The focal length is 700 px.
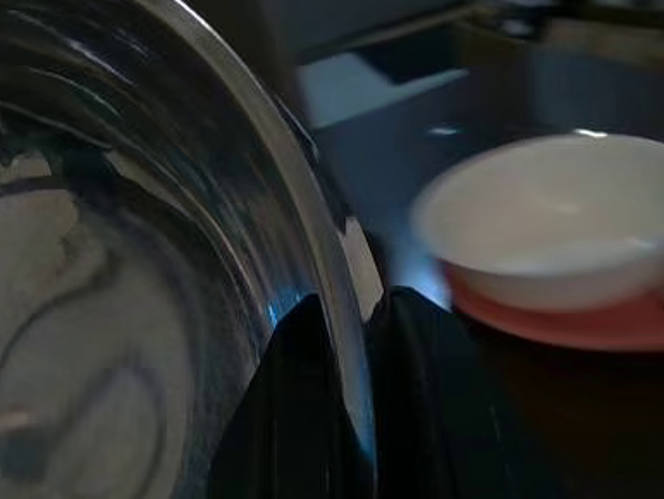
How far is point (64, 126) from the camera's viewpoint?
13.6 cm

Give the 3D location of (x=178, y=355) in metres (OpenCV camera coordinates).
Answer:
(-0.029, 0.020, 0.130)

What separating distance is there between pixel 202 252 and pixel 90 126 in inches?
1.34

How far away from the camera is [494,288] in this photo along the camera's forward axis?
370mm

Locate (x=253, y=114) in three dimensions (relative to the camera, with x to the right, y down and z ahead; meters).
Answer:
(-0.010, -0.017, 0.088)

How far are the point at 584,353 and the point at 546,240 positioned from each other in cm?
8.2

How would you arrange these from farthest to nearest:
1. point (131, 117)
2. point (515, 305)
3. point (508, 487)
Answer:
point (515, 305)
point (131, 117)
point (508, 487)

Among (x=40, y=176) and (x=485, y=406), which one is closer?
(x=485, y=406)

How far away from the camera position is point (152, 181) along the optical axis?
0.131 meters

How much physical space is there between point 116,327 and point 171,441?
0.082 feet

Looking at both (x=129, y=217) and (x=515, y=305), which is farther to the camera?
(x=515, y=305)

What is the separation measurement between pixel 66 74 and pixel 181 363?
59 millimetres

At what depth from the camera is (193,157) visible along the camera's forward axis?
0.121m

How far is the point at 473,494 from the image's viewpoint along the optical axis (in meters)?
0.068

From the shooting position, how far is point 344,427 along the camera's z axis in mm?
77

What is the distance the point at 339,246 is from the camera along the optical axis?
85 mm

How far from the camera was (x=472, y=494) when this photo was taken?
6.8 centimetres

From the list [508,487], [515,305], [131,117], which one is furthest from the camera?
[515,305]

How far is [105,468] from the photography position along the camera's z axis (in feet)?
0.427

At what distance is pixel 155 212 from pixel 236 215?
23 millimetres

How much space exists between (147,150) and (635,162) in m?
0.324

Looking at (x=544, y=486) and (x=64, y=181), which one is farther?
(x=64, y=181)

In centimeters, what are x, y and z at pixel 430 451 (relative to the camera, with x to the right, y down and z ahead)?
(1.0, 2.0, 7.2)
